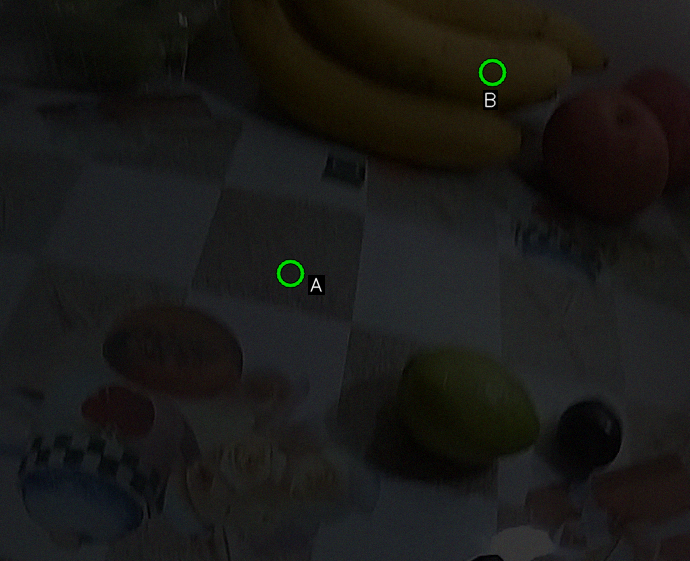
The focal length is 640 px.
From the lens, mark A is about 10.6 inches away.
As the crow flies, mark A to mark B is 6.0 inches.
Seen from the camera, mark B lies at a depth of 12.3 inches.
